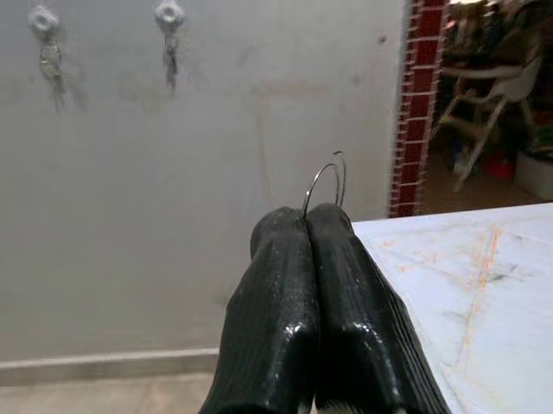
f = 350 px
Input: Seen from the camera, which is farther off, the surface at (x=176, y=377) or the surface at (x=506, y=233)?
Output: surface at (x=176, y=377)
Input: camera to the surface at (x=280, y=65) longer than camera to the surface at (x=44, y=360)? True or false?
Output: False
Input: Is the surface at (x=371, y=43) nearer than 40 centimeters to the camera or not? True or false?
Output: False
